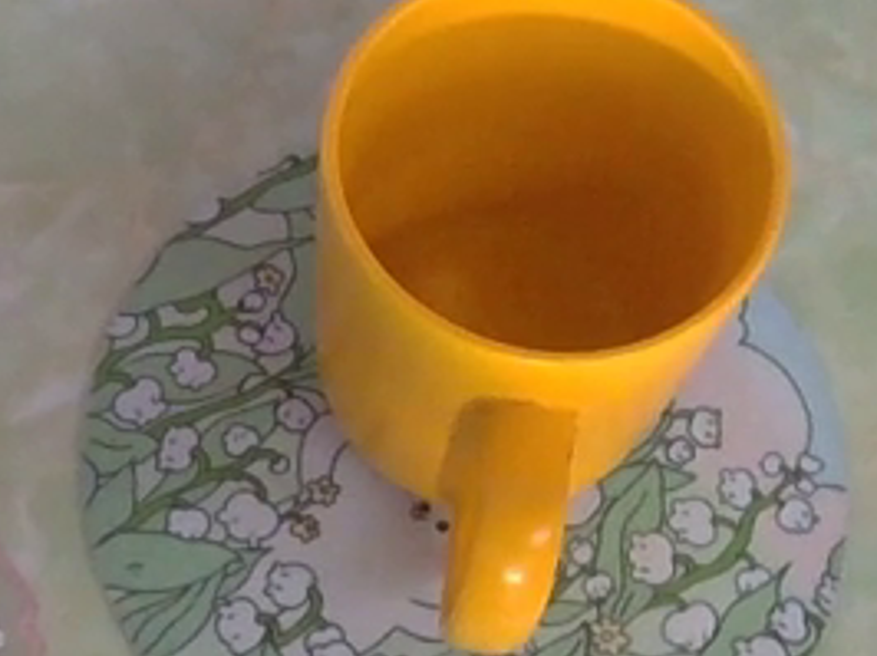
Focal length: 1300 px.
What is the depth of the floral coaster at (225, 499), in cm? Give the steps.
True size: about 17.8 cm
Edges: (84, 419), (820, 638)
Apparent size = sqrt((820 - 84)^2 + (638 - 419)^2) = 768 px
Depth = focal length * true size / apparent size = 1300 * 17.8 / 768 = 30.1 cm
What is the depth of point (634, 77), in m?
0.25
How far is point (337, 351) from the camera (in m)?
0.26
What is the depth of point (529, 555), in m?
0.22
